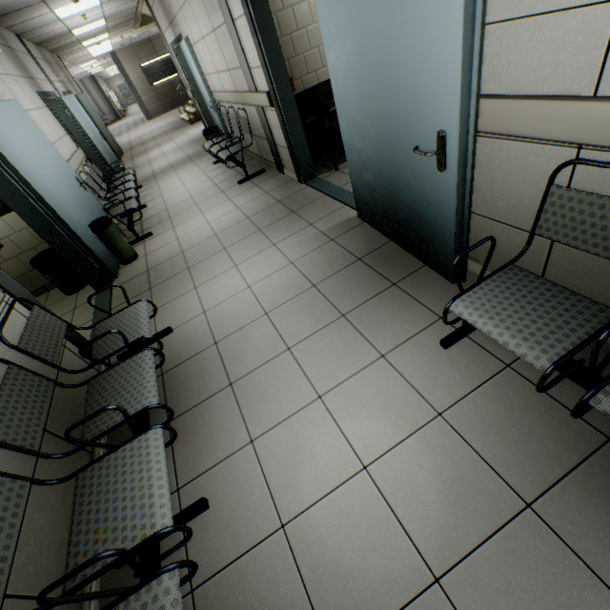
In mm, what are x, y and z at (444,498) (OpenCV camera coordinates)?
(646, 897, 1411)

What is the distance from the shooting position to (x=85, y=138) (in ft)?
25.1

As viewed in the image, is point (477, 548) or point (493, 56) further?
point (493, 56)

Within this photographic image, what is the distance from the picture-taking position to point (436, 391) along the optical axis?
1.77 m

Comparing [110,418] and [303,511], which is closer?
[303,511]

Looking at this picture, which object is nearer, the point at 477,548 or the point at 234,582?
the point at 477,548

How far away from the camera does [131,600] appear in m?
1.09

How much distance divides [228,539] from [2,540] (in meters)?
0.92

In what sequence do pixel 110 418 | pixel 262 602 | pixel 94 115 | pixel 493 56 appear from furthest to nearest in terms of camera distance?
1. pixel 94 115
2. pixel 110 418
3. pixel 493 56
4. pixel 262 602

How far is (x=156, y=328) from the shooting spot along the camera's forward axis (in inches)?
120

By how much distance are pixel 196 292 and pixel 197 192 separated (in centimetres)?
327

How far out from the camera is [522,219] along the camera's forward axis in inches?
69.4

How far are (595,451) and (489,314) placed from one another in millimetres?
745

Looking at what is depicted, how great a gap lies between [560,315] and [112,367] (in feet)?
8.43

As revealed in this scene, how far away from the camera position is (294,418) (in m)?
1.92

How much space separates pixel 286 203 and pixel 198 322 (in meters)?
2.18

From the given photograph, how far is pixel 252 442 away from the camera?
1888 mm

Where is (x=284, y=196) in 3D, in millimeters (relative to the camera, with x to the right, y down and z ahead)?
(-295, -1557, 4391)

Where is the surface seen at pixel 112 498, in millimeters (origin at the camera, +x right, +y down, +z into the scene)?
(-876, 884, 1391)

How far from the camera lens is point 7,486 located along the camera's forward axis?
135cm

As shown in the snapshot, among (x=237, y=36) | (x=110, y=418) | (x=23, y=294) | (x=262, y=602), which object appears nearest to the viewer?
(x=262, y=602)

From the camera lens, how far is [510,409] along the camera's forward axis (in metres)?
1.59

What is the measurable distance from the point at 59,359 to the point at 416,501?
255 centimetres
